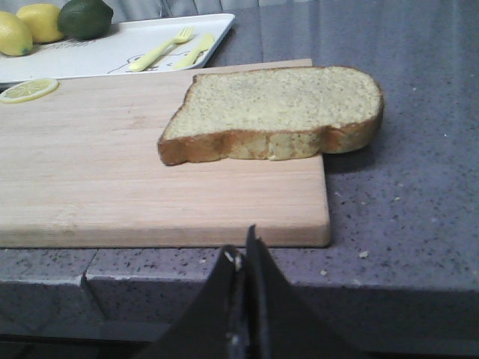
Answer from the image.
In this image, how far are the gripper's fingertips from the board at 112,172? No need to be exact. Tell me briefly.
Answer: Estimated at 154 millimeters.
